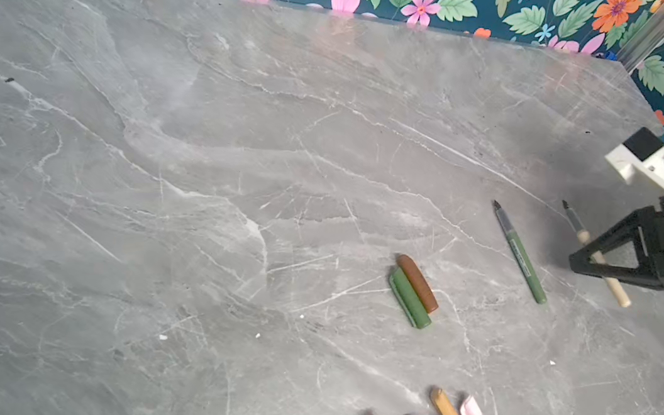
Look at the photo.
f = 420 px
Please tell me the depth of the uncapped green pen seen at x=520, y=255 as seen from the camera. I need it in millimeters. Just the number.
451

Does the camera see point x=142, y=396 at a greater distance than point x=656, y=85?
No.

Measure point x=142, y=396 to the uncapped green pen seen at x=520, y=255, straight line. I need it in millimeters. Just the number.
381

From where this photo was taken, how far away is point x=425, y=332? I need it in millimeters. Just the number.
381

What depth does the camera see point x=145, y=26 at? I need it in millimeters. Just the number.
492

